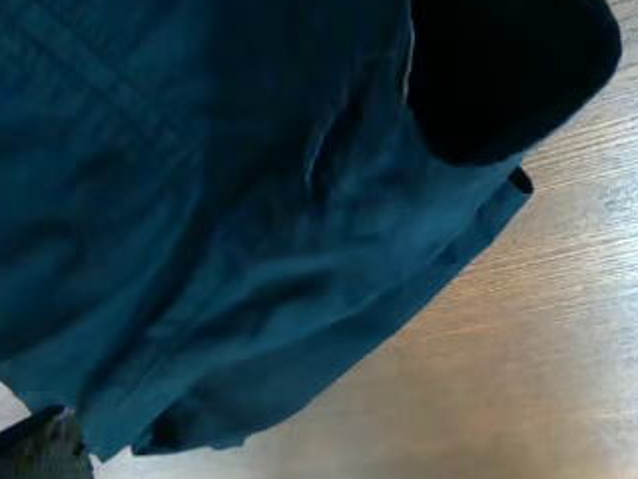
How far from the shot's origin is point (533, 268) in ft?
0.936

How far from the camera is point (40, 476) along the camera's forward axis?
88 mm

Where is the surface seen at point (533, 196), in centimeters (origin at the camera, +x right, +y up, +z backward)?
(9.1, 1.8, -26.6)

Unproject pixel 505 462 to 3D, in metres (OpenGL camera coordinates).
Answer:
(0.103, -0.122, -0.353)

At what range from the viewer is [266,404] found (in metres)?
0.302

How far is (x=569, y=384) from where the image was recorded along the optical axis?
31.8 centimetres

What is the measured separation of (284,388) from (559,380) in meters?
0.137

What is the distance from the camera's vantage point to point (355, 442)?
1.175 feet

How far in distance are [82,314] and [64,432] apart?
16.8 cm

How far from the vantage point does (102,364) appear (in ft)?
0.858

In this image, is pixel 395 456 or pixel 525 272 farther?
pixel 395 456

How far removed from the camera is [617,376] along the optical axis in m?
0.311

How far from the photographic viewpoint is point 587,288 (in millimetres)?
287

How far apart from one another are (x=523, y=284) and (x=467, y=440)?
105 millimetres

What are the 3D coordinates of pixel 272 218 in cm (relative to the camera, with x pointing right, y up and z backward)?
(-1.5, 0.7, -22.8)

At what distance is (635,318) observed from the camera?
29.2cm

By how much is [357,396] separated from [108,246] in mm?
155

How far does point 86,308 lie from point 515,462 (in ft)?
0.783
